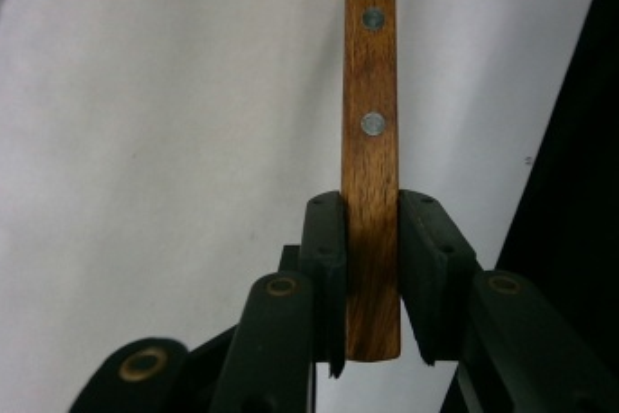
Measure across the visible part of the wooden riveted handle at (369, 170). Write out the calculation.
Real span ≈ 1.2 cm
Edge pixels: (341, 171), (397, 170)
Apparent span = √((397 − 341)² + (171 − 170)²) = 56 px
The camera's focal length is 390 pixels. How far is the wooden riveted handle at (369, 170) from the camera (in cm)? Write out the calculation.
Depth = focal length × real span ÷ apparent span = 390 × 1.2 ÷ 56 = 8.4 cm
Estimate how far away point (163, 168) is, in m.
0.151
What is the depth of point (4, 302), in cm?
15.2
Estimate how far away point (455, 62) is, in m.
0.147
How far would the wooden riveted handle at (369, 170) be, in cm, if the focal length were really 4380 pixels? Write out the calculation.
Depth = focal length × real span ÷ apparent span = 4380 × 1.2 ÷ 56 = 93.9 cm
